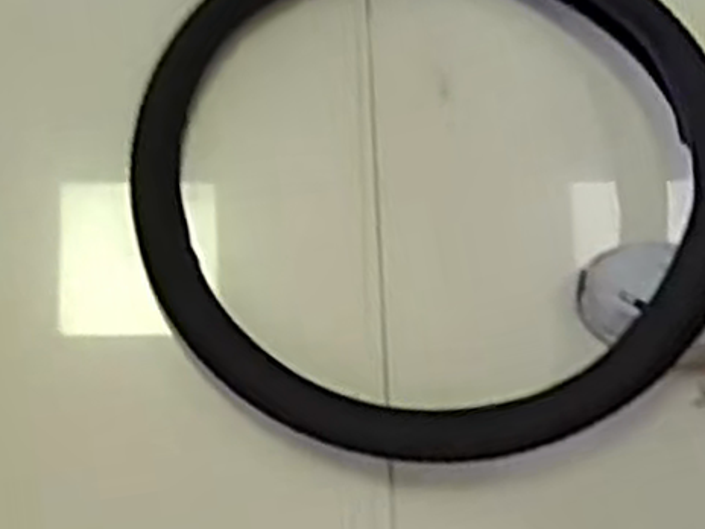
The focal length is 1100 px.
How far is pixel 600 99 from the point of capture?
1.047 metres

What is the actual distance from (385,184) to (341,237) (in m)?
0.067

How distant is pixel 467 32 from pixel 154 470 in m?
0.503

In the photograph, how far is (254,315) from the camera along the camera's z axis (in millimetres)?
992

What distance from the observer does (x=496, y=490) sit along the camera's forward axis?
3.282 ft

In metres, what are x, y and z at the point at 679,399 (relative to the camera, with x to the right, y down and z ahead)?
(0.296, 0.123, 1.043)

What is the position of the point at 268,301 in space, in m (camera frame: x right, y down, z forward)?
(-0.077, 0.034, 0.999)

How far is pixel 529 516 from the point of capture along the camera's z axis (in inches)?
39.37

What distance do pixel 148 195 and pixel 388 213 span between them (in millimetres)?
224

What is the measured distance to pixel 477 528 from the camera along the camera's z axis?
0.993m

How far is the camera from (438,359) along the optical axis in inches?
39.31

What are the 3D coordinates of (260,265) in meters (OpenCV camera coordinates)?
(-0.084, 0.001, 1.009)

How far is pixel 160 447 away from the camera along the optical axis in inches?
39.85

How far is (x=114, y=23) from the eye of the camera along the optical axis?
1.131m

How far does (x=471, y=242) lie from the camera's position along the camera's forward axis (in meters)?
1.038

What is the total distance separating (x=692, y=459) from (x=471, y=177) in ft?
1.040

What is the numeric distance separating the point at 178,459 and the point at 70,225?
24.1cm

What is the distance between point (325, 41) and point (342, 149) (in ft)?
0.342
